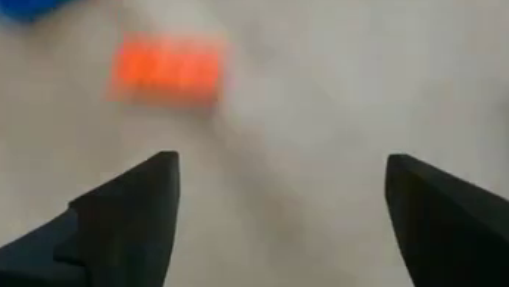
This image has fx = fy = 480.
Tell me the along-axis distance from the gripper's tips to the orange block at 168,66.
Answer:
Depth-wise, along the approach, the orange block at 168,66 lies in front of the fingers by 17.1 cm.
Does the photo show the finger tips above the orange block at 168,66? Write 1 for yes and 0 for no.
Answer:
0.
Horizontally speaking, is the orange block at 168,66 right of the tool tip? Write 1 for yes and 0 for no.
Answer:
0
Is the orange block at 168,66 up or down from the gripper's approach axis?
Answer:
To aim directly at the orange block at 168,66, the end effector must shift, in its own frame, down.
